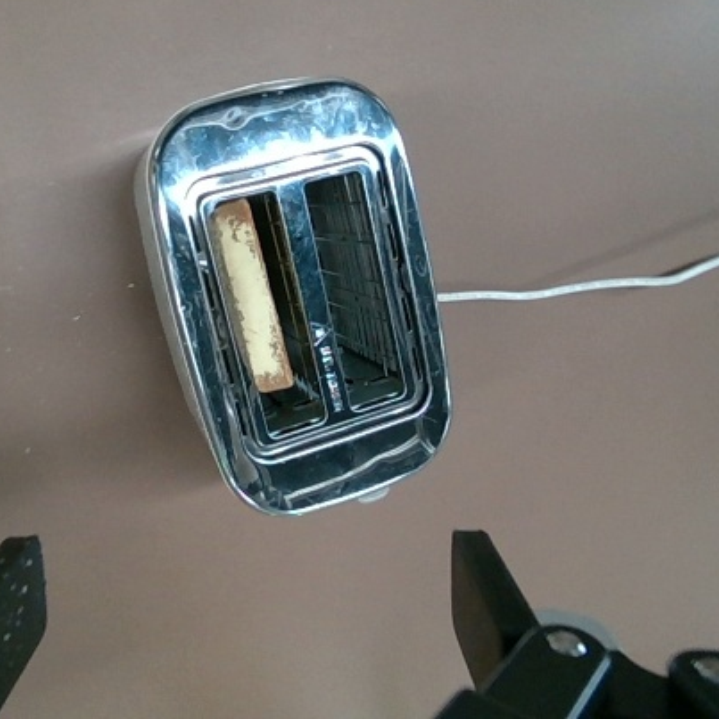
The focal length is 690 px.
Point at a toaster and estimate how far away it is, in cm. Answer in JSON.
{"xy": [300, 204], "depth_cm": 38.7}
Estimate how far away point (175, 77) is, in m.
0.536
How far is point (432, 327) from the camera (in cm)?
42.2
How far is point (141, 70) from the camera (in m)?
0.529
